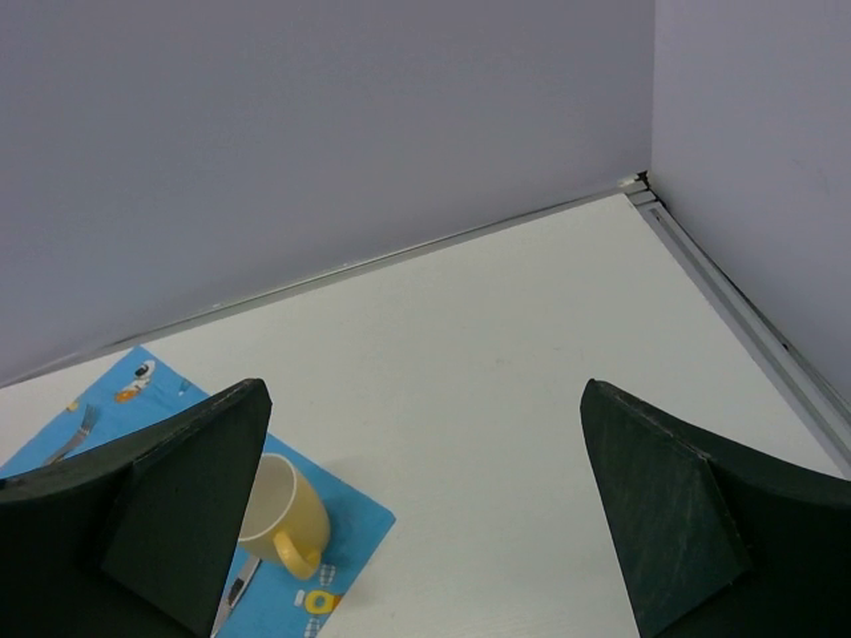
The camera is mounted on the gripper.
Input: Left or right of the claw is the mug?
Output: Left
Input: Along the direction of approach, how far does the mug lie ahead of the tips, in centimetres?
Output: Approximately 6.8 cm
